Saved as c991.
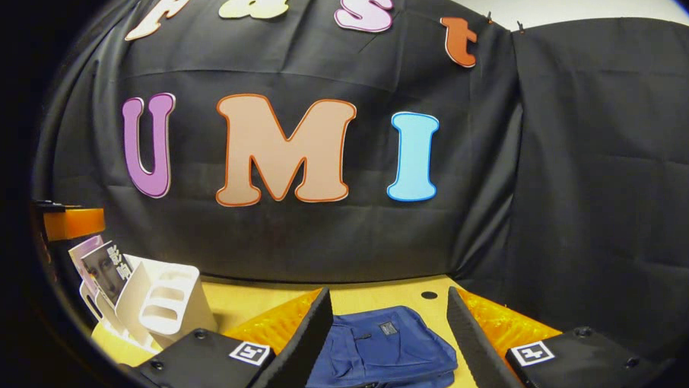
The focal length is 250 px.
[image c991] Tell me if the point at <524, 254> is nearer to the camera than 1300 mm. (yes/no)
yes
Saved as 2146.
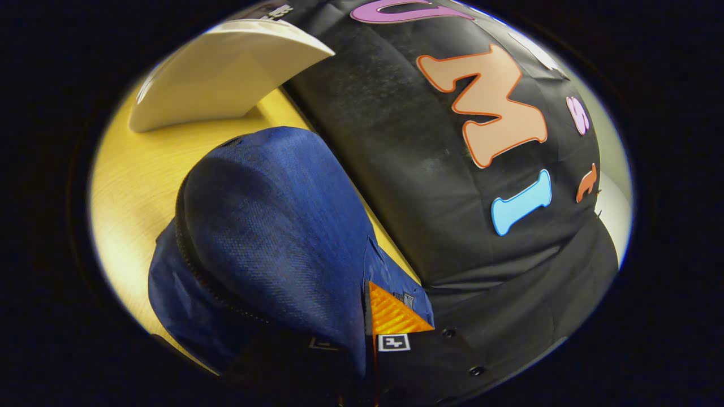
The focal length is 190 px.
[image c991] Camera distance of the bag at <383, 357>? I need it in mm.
around 332 mm
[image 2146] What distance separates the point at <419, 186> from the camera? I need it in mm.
around 414 mm
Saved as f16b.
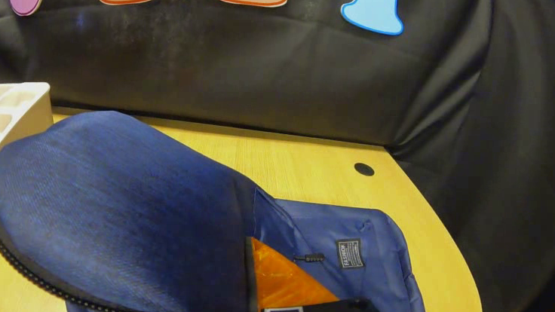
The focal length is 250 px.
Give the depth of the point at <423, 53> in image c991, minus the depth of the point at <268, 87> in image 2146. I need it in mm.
467 mm
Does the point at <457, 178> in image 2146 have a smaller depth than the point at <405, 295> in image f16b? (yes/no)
no
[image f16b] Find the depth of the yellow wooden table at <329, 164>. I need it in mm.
around 507 mm
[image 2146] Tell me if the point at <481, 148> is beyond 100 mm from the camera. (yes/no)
yes
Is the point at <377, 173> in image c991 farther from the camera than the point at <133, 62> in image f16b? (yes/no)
yes
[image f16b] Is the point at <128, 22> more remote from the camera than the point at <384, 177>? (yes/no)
no
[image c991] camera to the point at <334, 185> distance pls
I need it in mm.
around 622 mm
